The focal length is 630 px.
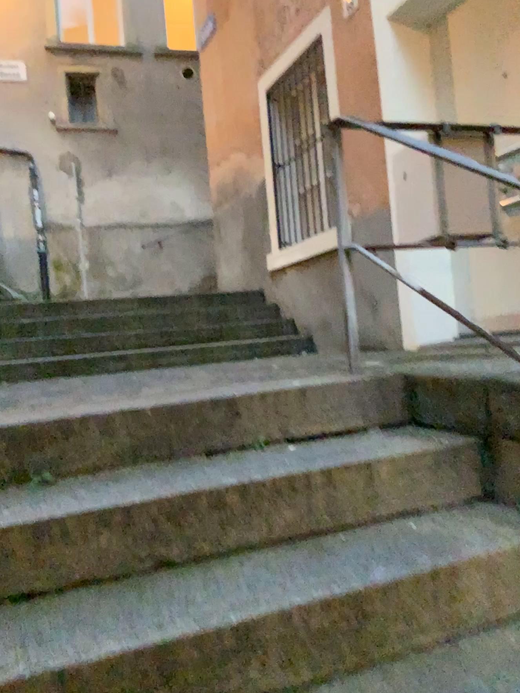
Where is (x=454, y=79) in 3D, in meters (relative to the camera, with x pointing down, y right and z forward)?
(-1.64, 1.19, 3.81)

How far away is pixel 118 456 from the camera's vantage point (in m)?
1.71

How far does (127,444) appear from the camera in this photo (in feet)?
5.61

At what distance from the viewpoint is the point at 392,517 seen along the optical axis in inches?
66.6

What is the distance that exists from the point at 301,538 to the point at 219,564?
231mm

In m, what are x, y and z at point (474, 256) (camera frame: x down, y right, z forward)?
(-0.53, 1.25, 3.65)

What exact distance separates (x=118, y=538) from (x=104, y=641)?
30cm

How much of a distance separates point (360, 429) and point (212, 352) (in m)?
2.87

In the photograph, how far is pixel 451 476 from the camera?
1.74 m

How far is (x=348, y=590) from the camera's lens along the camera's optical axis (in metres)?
1.30

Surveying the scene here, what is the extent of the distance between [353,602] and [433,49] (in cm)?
363

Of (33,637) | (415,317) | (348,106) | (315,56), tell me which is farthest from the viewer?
(315,56)

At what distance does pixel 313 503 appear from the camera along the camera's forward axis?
5.19 feet

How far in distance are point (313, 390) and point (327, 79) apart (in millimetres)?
3295

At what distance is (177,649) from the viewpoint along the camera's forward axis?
1.13 metres

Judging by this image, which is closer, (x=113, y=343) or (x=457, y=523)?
(x=457, y=523)

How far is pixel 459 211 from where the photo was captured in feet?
8.04

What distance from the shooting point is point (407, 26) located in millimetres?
3819

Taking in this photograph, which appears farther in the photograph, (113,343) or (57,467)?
(113,343)

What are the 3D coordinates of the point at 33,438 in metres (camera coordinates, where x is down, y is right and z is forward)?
(0.24, -0.58, 1.61)

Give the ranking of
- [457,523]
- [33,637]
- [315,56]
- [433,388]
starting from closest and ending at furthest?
[33,637]
[457,523]
[433,388]
[315,56]

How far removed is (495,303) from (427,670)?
108 inches

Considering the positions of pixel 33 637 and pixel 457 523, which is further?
pixel 457 523
